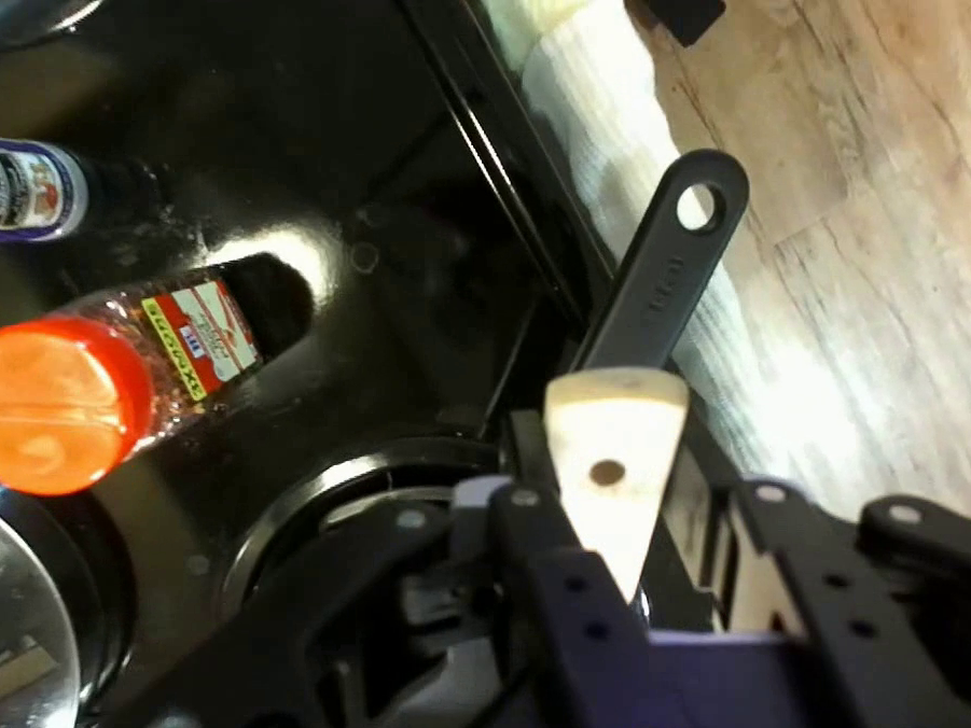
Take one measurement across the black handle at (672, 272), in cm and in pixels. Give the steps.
Physical size ≈ 3.1 cm
Edges: (628, 251), (705, 289)
Apparent size = √((705 - 628)² + (289 - 251)²) = 86 px
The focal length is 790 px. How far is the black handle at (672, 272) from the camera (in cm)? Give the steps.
Depth = focal length · physical size / apparent size = 790 · 3.1 / 86 = 28.5 cm
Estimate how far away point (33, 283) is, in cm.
39.4
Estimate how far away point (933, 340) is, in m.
1.343
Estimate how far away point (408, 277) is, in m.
0.388
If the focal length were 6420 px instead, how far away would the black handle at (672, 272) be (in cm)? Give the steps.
Depth = focal length · physical size / apparent size = 6420 · 3.1 / 86 = 231.4 cm
